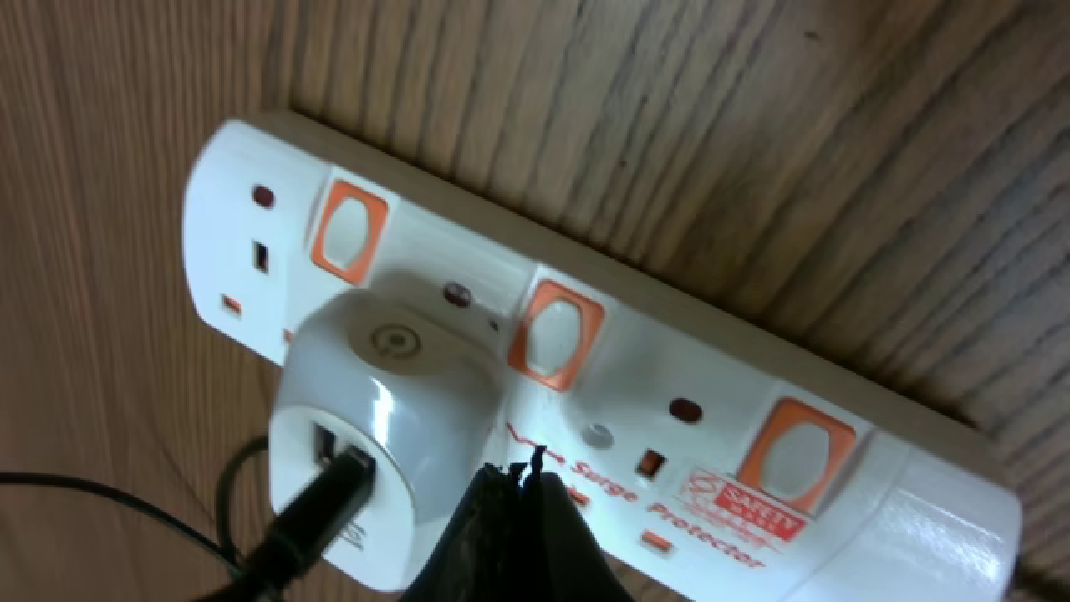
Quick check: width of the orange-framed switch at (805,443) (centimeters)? 1.6
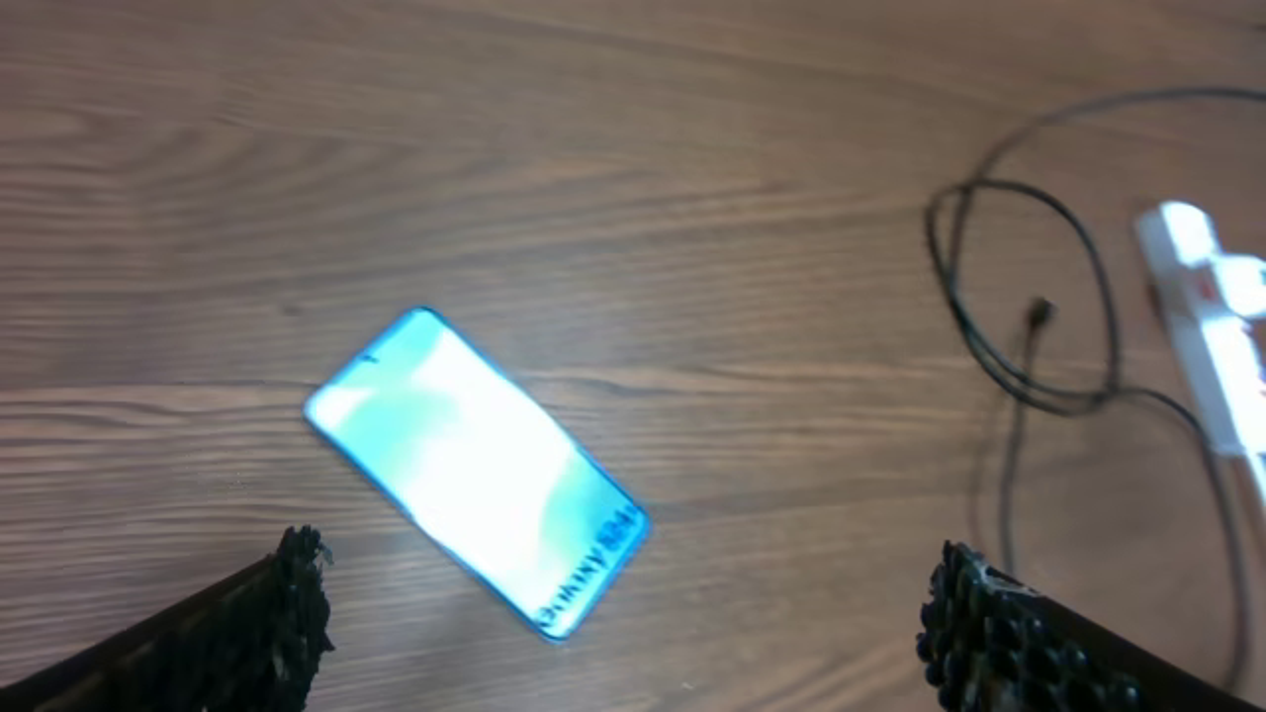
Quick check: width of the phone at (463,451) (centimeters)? 7.6
